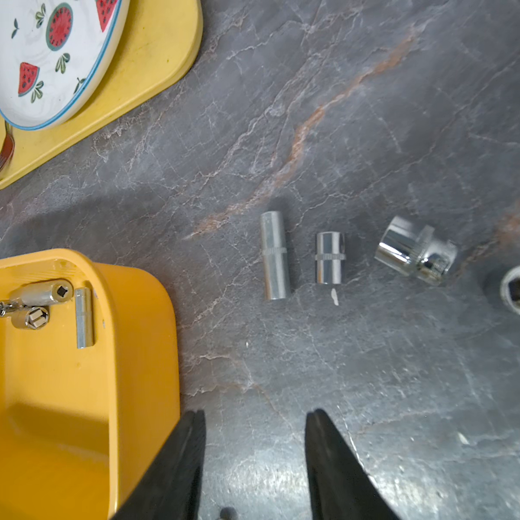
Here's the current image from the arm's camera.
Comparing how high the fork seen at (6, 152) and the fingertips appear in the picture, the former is higher.
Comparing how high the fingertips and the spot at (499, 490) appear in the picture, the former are higher.
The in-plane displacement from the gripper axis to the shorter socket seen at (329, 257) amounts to 3.9 cm to the right and 2.1 cm up.
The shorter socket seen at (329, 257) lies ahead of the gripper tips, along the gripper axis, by 7.4 cm.
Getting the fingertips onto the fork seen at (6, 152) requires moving 27.3 cm to the left, 4.3 cm up and 26.8 cm forward.
